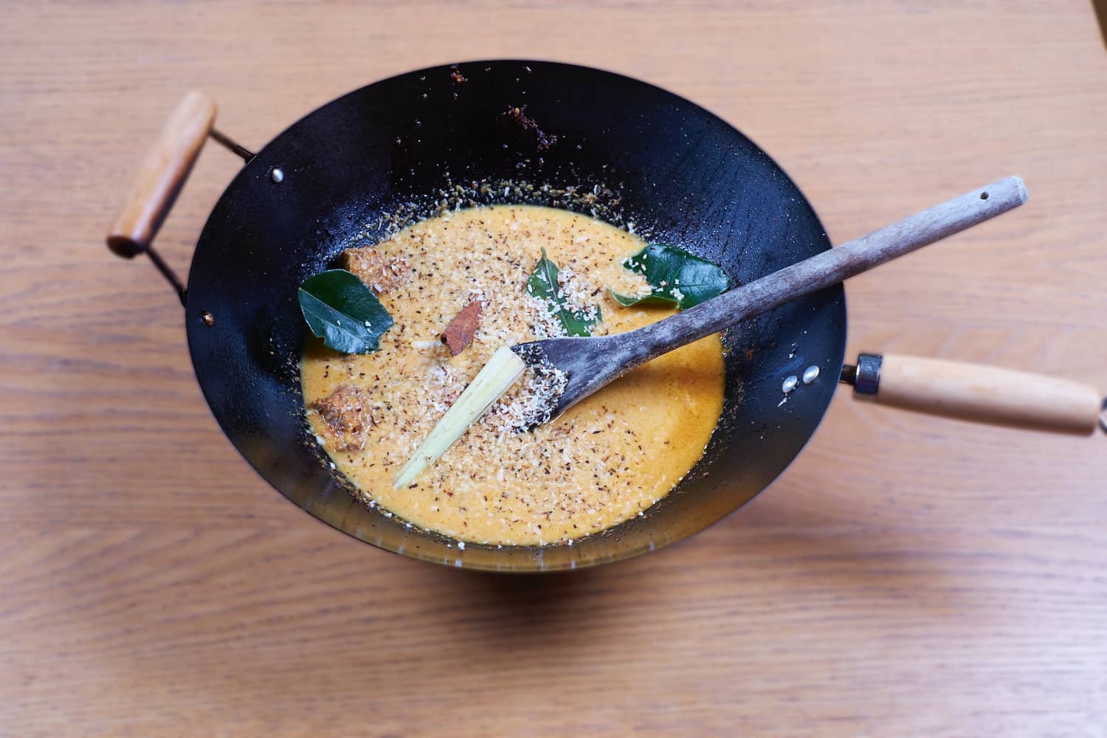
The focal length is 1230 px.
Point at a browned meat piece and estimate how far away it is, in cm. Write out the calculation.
Pixel: (376, 268)
Edge pixels: (341, 256), (409, 279)
Size in the image = √((409 − 341)² + (279 − 256)²) = 72 px
True size ≈ 4.0 cm
Depth = focal length × true size / size in the image = 1230 × 4.0 / 72 = 68.3 cm
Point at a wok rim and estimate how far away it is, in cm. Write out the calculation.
Pixel: (539, 556)
Edge pixels: (190, 263), (816, 423)
Size in the image = √((816 − 190)² + (423 − 263)²) = 646 px
True size ≈ 29.6 cm
Depth = focal length × true size / size in the image = 1230 × 29.6 / 646 = 56.4 cm
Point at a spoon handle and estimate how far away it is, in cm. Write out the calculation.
Pixel: (829, 267)
Edge pixels: (633, 356), (1025, 187)
Size in the image = √((1025 − 633)² + (356 − 187)²) = 427 px
True size ≈ 21.0 cm
Depth = focal length × true size / size in the image = 1230 × 21.0 / 427 = 60.5 cm
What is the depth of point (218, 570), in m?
0.649
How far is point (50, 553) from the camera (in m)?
0.652
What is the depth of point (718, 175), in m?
0.683
